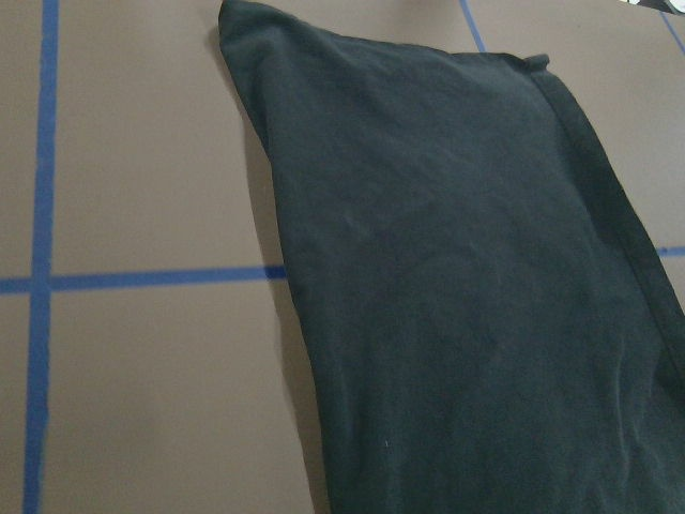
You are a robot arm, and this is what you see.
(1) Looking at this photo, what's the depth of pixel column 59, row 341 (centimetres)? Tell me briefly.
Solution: Pixel column 59, row 341 lies at roughly 25.9 centimetres from the camera.
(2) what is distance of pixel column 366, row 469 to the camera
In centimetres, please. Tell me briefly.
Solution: Pixel column 366, row 469 sits 28.3 centimetres from the camera.
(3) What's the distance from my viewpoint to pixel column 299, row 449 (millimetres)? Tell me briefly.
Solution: Measured from the camera, pixel column 299, row 449 is 280 millimetres away.
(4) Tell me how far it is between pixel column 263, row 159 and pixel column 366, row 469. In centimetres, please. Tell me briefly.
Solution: The real-world distance between pixel column 263, row 159 and pixel column 366, row 469 is approximately 21.8 centimetres.
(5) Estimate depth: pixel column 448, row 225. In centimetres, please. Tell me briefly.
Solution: The distance from the camera to pixel column 448, row 225 is 39.0 centimetres.
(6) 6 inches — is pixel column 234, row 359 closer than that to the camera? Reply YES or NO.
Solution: NO
